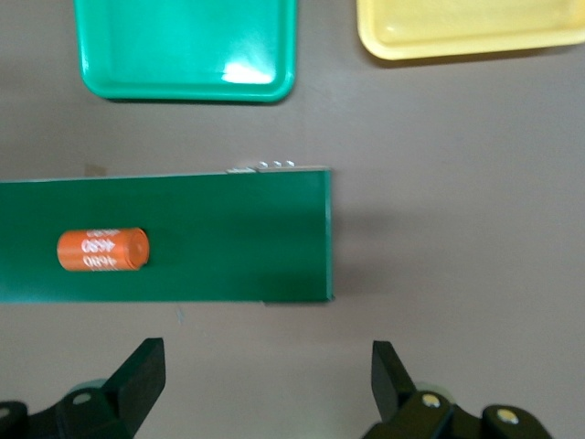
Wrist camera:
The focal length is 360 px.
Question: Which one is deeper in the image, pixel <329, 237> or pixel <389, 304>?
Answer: pixel <389, 304>

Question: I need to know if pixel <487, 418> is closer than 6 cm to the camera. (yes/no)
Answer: no

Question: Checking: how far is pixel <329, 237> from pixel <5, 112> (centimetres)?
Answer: 44.6 cm

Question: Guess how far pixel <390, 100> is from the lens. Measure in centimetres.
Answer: 42.2 cm

